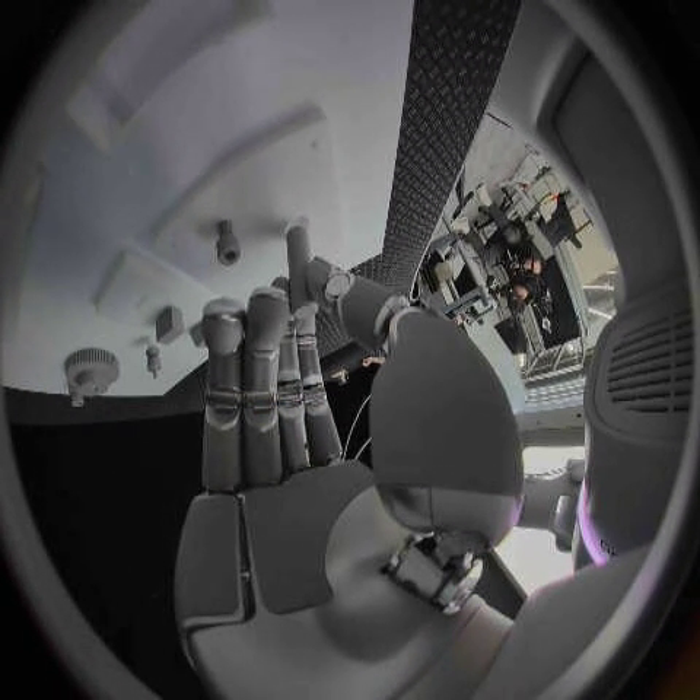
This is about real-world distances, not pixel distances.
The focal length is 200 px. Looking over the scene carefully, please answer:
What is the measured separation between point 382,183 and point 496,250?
280.5cm

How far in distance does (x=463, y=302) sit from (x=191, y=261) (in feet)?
4.22

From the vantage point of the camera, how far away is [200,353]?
8.23 inches

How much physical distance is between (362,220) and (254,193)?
0.333 ft

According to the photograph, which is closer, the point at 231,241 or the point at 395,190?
the point at 231,241

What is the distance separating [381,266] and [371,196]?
0.14 m

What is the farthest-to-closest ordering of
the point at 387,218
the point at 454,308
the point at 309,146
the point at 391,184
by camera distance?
1. the point at 454,308
2. the point at 387,218
3. the point at 391,184
4. the point at 309,146

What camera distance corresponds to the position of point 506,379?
101.14 inches

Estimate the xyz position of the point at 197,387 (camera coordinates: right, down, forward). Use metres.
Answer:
(-0.276, 0.056, 0.302)

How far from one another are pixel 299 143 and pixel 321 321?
0.904 feet

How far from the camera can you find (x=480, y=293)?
101.5cm

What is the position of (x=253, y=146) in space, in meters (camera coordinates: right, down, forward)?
(-0.044, -0.077, 0.068)

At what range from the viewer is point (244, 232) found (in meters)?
0.11

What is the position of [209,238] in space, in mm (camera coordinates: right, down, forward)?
(-82, -54, 94)

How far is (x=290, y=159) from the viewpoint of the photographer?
8.4 centimetres

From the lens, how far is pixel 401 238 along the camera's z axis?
228 millimetres

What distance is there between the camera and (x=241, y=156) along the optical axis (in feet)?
0.23

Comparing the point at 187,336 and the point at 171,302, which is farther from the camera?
the point at 187,336

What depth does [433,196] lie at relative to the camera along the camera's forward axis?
0.577ft

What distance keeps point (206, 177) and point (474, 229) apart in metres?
3.02

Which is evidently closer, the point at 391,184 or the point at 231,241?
the point at 231,241

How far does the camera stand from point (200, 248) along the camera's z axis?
96 millimetres

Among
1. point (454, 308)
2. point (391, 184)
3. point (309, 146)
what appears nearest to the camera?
point (309, 146)
